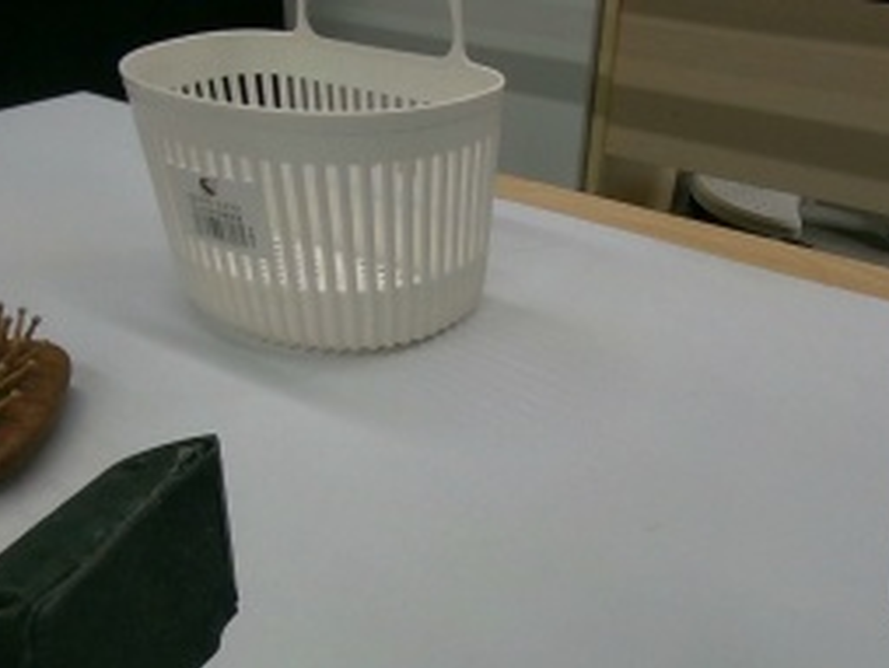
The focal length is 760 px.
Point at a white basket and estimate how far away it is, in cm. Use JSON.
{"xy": [316, 138], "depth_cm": 26.2}
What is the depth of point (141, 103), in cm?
28.3
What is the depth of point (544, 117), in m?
1.489
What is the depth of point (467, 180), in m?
0.302
